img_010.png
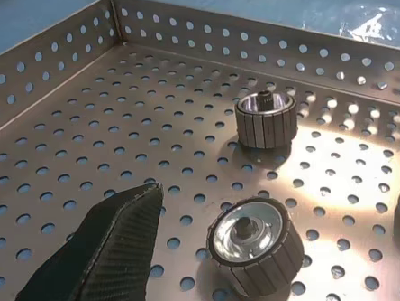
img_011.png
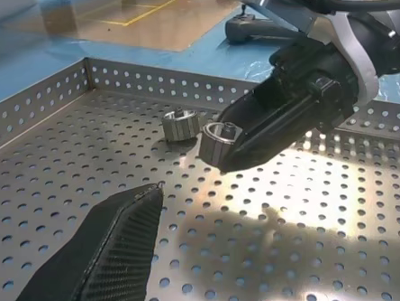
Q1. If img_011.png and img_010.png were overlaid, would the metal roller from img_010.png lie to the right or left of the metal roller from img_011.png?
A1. right

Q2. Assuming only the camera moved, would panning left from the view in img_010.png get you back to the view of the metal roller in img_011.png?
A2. no

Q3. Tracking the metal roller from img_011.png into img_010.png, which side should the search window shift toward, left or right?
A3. right

